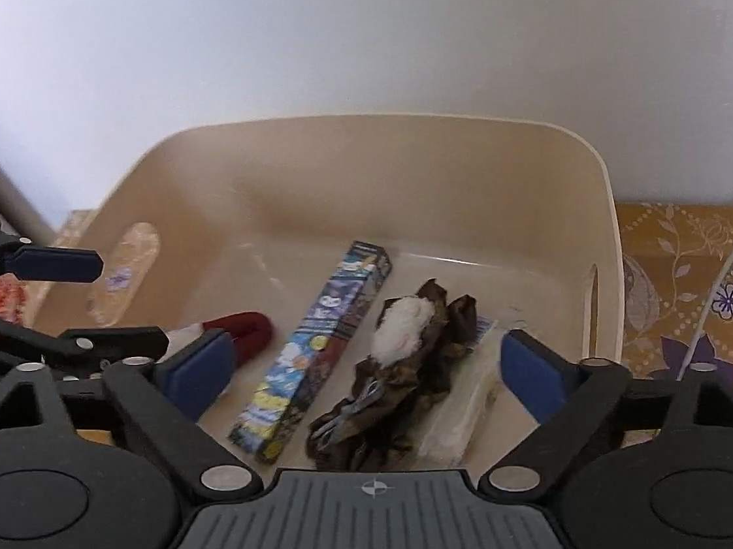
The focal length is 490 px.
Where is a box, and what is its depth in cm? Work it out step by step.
Location: (319, 347)
Edges: (290, 336), (336, 364)
Size in pixels = sqrt((336 - 290)**2 + (364 - 336)**2) = 54 px
True size ~ 3.3 cm
Distance = focal length * true size / size in pixels = 490 * 3.3 / 54 = 29.9 cm
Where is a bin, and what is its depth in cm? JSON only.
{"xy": [377, 122], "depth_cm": 27.2}
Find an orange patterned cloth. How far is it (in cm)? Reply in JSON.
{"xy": [704, 275], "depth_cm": 27.8}
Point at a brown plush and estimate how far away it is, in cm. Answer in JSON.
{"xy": [410, 367], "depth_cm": 24.5}
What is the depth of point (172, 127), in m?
0.37
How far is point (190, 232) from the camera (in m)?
0.35
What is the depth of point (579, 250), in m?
0.24
